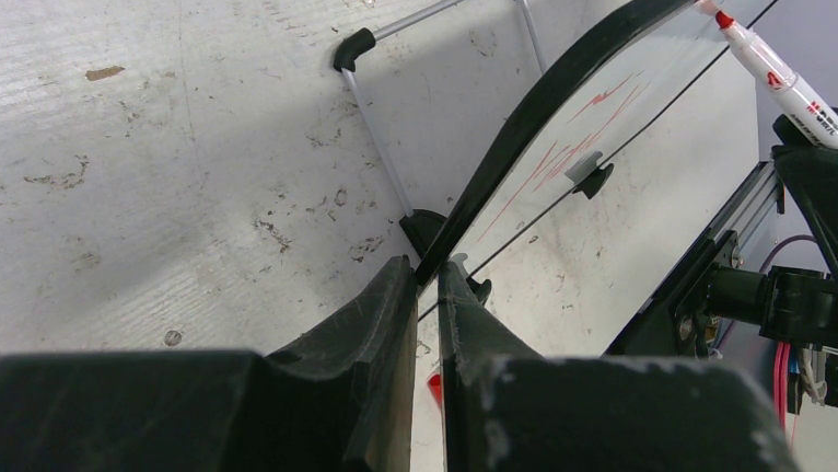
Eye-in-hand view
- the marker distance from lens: 15 cm
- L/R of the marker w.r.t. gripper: right
